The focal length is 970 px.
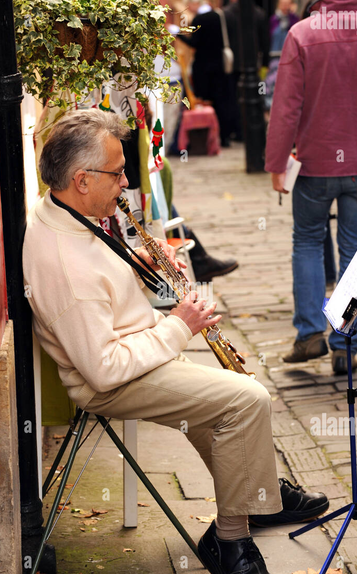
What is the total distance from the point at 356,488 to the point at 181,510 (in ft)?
3.01

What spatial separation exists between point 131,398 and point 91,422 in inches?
68.9

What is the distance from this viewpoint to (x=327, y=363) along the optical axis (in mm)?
5983

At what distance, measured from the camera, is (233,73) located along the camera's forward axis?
15.5 meters

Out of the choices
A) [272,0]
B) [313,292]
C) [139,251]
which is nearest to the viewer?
[139,251]

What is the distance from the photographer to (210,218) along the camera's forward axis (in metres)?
10.0

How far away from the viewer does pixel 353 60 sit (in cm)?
542

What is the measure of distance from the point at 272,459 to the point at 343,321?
0.55 m

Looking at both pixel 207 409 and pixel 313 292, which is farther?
pixel 313 292

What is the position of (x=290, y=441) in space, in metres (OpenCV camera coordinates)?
(0.56, 0.77, 4.86)

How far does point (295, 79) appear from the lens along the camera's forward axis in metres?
5.47

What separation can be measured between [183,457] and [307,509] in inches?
34.3

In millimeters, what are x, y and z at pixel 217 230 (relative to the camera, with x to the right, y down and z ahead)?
(374, -544, 9409)

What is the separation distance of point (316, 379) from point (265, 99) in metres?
10.6

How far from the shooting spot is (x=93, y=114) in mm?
3420

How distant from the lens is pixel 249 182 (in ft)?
39.7

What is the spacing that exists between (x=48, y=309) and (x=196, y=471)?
1.60 meters

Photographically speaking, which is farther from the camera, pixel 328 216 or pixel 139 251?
pixel 328 216

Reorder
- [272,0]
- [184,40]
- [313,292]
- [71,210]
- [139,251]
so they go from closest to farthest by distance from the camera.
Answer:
[71,210] → [139,251] → [313,292] → [184,40] → [272,0]

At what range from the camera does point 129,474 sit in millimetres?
3980

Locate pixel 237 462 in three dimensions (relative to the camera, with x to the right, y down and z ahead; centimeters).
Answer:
(21, 62, 341)

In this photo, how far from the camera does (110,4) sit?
3.74 meters

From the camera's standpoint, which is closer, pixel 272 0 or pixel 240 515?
pixel 240 515
